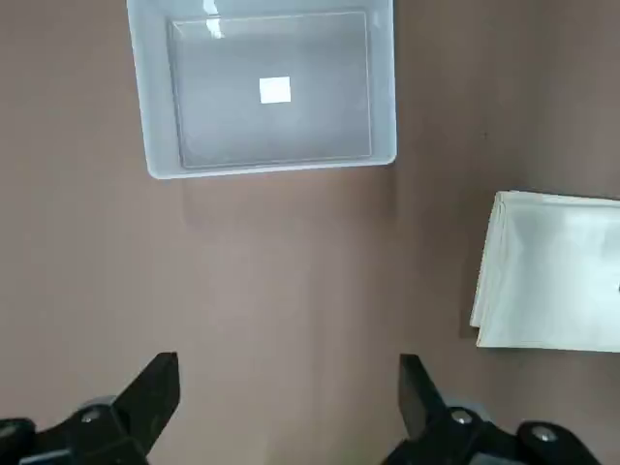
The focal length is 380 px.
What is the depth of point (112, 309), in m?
0.614
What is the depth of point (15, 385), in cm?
63.1
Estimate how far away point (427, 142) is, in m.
0.579
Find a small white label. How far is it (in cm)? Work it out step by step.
Position in the image: (276, 89)
Endpoints: (259, 91), (289, 89)
Size in the image = √((289 - 259)² + (91 - 89)²) = 30 px
True size ≈ 4.5 cm
Distance from the camera = focal length × true size / size in the image = 380 × 4.5 / 30 = 57.0 cm
